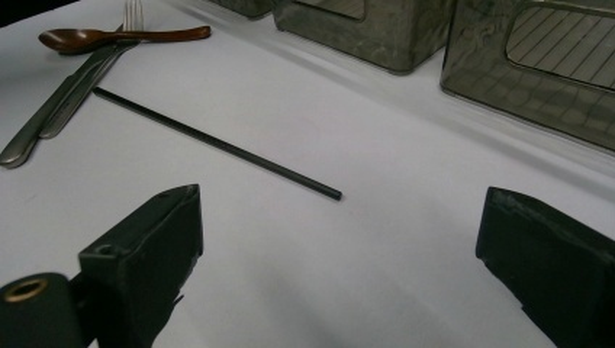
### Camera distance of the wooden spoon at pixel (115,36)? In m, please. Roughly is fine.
Depth: 0.32 metres.

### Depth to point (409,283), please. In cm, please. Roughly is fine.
13 centimetres, roughly.

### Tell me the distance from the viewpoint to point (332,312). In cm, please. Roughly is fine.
Point (332,312) sits about 13 centimetres away.

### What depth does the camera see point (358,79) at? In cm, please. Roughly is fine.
Depth: 22 centimetres.

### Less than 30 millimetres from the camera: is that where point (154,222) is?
no

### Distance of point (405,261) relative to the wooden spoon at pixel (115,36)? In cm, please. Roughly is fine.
35 centimetres

